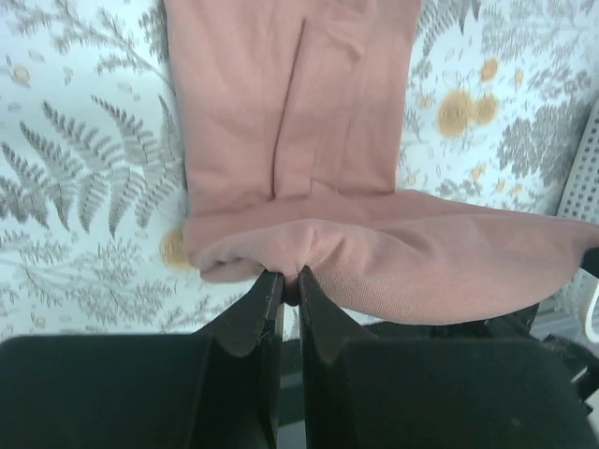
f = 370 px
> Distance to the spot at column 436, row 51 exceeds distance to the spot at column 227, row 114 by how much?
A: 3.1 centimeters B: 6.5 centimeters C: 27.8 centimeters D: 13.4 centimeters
B
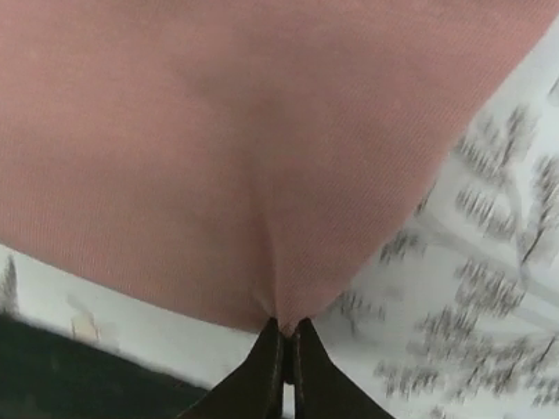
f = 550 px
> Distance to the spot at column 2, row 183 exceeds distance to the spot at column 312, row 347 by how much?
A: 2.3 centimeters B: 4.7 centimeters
A
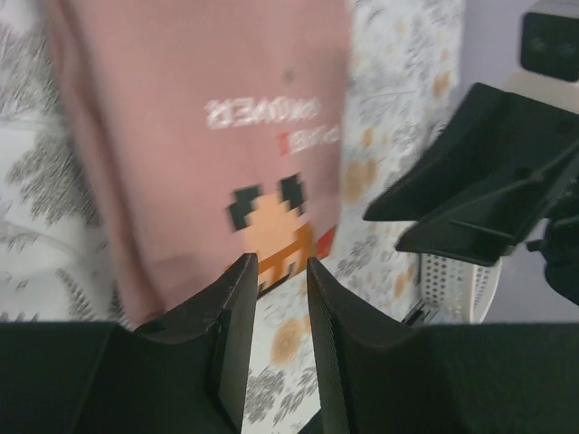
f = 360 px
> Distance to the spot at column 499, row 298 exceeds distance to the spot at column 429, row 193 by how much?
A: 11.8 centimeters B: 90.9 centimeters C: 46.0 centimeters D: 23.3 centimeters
C
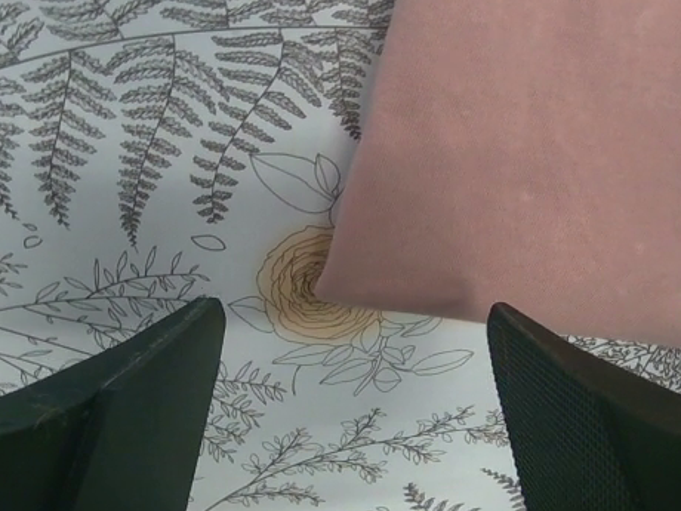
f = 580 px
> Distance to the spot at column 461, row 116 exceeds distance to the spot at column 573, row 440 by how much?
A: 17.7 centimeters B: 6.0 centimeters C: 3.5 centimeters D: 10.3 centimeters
B
